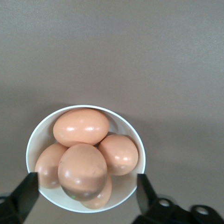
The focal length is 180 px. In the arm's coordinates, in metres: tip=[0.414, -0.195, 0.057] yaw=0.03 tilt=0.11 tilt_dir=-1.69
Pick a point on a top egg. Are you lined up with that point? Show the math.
Top egg: pixel (82, 171)
Spot straight below the gripper: (89, 178)
Gap right in the picture ≈ -0.005 m
Gap up in the picture ≈ 0.011 m
Picture right, in the arm's axes = (cos(yaw), sin(yaw)) = (cos(0.03), sin(0.03)) = (1.000, 0.030)
Picture up, in the arm's axes = (-sin(yaw), cos(yaw)) = (-0.030, 1.000)
Move = gap right · picture right + gap up · picture up = -0.005 · (1.000, 0.030) + 0.011 · (-0.030, 1.000) = (-0.005, 0.011) m
Goal = tip + move = (0.414, -0.195) + (-0.005, 0.011) = (0.409, -0.184) m
Distance to move = √((-0.005)² + 0.011²) = 0.012 m
Lined up (within 0.02 m)? 0.012 < 0.02, so yes
